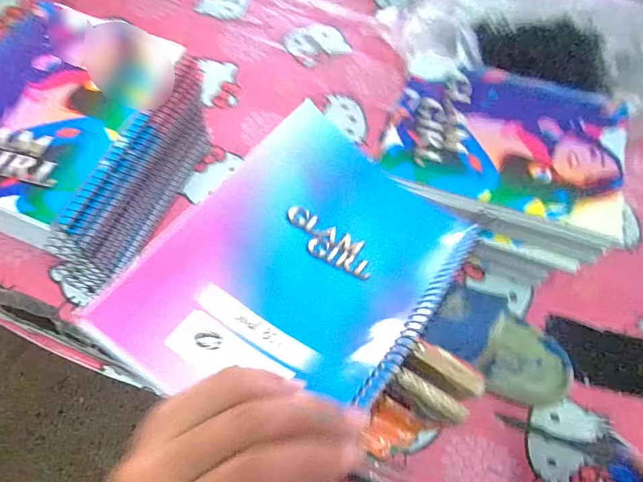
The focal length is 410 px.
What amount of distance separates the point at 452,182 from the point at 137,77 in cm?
27.5

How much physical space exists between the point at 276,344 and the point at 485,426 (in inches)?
9.67

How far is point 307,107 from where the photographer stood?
28.4 centimetres

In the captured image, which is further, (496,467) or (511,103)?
(511,103)

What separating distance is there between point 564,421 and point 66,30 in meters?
0.564

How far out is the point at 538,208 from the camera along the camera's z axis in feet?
1.128

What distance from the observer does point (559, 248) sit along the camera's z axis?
37.0 cm

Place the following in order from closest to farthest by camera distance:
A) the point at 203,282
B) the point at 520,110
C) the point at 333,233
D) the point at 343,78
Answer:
the point at 203,282 → the point at 333,233 → the point at 520,110 → the point at 343,78

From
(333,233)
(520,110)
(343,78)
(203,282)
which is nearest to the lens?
(203,282)

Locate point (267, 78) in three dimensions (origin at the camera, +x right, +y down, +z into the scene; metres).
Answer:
(-0.070, -0.203, 0.536)

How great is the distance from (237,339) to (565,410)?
0.322 meters

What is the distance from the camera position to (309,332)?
0.726 feet

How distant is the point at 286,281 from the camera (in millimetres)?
239

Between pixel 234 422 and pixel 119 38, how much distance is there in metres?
0.367

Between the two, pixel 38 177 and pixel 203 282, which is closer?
pixel 203 282

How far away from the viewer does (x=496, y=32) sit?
557 mm

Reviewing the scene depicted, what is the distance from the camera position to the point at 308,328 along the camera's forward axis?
22.3 cm

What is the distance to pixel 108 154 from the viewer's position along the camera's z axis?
0.314 metres

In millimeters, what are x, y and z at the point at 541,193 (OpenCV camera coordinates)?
(179, -37, 355)

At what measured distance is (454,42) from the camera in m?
0.496

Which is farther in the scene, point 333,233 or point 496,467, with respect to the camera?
point 496,467

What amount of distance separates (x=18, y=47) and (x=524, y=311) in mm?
521

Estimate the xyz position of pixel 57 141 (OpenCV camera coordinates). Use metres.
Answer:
(-0.204, -0.075, 0.311)
